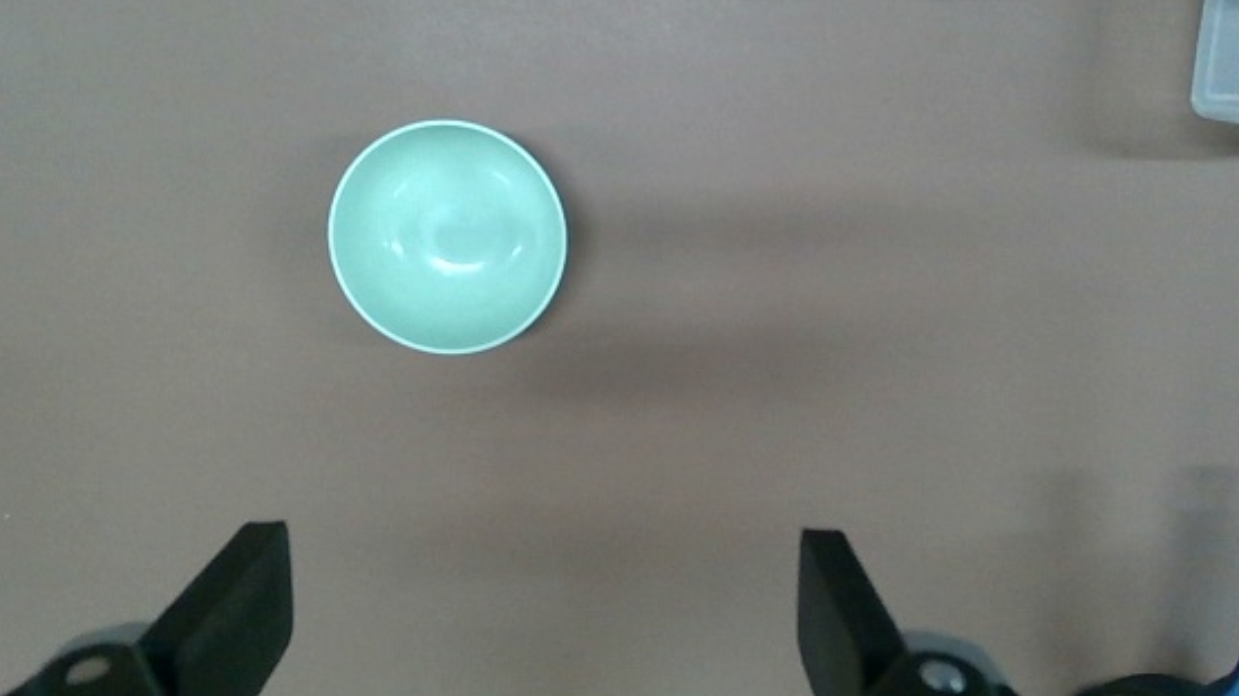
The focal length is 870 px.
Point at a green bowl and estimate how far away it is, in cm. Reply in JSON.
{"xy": [448, 238], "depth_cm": 53.5}
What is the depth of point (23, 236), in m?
0.544
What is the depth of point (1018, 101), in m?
0.523
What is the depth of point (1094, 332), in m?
0.549
